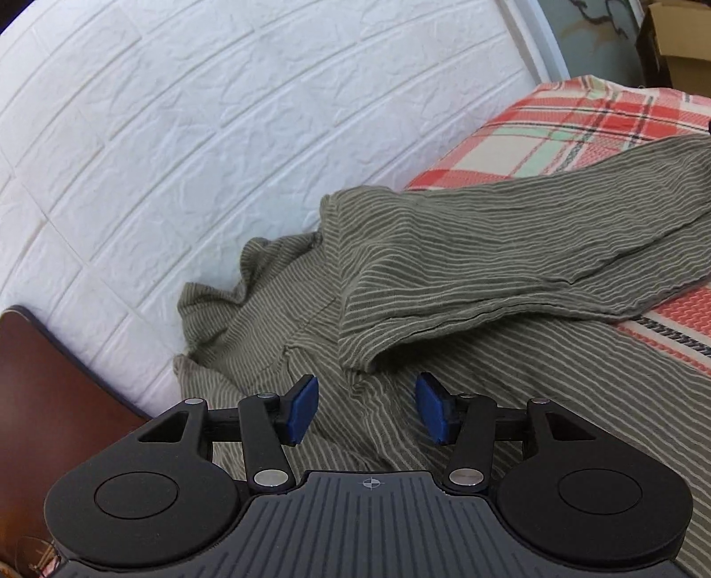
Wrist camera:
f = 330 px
Prompt: Camera-wise, the spot at pixel x=122, y=220 or the spot at pixel x=234, y=545, which is closer?
[A] the spot at pixel x=122, y=220 [B] the spot at pixel x=234, y=545
Response: [B]

Prompt: distance from camera to the spot at pixel x=624, y=421?
[A] 6.0 centimetres [B] 9.3 centimetres
Response: [B]

Prompt: For this image, determine the depth of the spot at pixel x=193, y=407.
[A] 8.8 centimetres [B] 18.3 centimetres [C] 4.3 centimetres [D] 37.8 centimetres
Response: [A]

Prompt: Estimate, in the real 3D scene, the distance from the spot at pixel x=122, y=220 to the spot at pixel x=234, y=545.
[A] 33.3 centimetres [B] 54.3 centimetres
Response: [A]

Prompt: In this image, which is closer: the spot at pixel x=605, y=262 or the spot at pixel x=290, y=247?
[A] the spot at pixel x=605, y=262 [B] the spot at pixel x=290, y=247
Response: [A]

